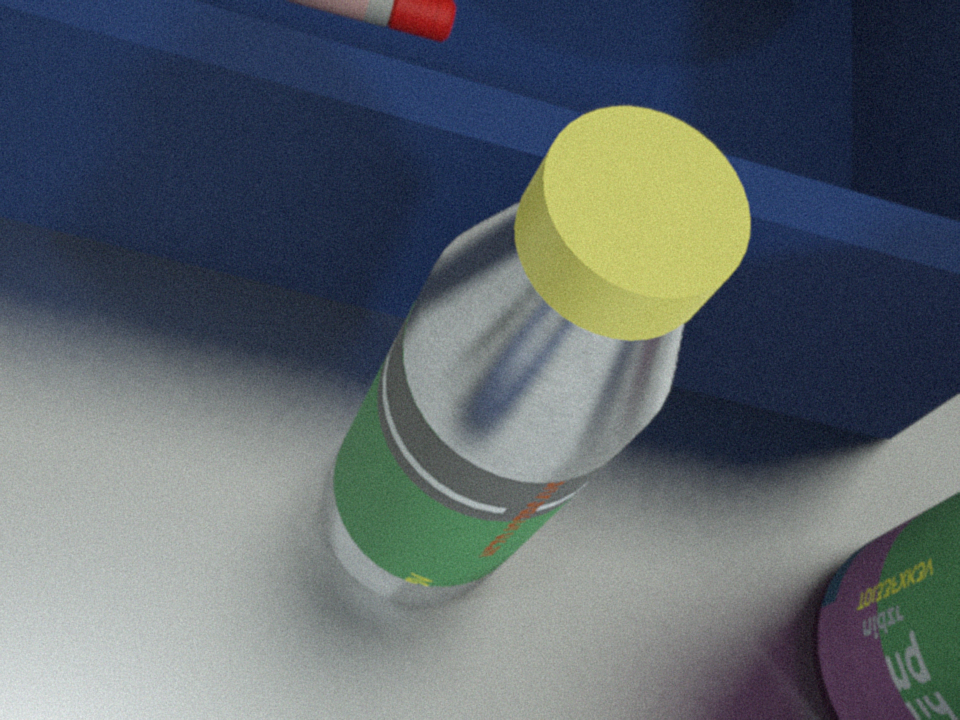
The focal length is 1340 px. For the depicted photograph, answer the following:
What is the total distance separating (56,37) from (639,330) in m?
0.125

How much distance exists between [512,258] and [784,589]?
0.509ft

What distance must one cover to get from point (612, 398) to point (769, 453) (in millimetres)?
140

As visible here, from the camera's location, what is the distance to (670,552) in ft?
1.020

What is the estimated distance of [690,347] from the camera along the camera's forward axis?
0.312 m

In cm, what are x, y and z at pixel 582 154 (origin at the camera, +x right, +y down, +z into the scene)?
(1.4, -2.8, 18.2)

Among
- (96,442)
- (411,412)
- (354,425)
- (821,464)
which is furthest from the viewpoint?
(821,464)

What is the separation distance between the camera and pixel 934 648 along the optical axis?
0.866ft

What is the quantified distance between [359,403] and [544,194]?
0.136 m

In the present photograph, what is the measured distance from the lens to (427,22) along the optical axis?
0.294m

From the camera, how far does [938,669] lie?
264 mm

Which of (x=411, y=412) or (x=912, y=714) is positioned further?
(x=912, y=714)

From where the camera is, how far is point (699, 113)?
0.365m

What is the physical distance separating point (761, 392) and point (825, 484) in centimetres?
2.8

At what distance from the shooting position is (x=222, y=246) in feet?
0.979

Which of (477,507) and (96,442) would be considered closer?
(477,507)

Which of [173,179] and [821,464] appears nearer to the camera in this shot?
[173,179]

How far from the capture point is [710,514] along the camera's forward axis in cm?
31.8

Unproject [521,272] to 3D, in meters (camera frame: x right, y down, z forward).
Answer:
(0.006, -0.012, 0.191)

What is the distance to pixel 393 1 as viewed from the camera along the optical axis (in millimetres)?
293

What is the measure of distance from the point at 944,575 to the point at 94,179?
0.190 m

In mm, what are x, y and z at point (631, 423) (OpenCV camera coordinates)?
(24, 10, 209)

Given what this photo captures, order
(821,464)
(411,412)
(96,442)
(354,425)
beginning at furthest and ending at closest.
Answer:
(821,464) > (96,442) > (354,425) > (411,412)
